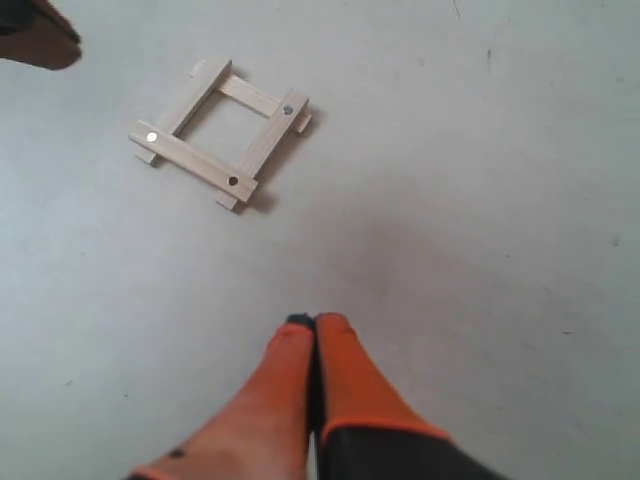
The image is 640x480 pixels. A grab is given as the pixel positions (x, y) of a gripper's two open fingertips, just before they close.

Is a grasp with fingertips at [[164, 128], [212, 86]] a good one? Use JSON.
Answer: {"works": false, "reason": "too_narrow"}

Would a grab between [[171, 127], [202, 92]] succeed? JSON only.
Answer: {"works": false, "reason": "too_narrow"}

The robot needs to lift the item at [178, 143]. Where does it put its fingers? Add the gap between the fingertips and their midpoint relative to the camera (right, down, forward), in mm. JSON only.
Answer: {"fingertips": [[167, 99], [207, 121]], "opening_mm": 41, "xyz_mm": [-109, -91, 408]}

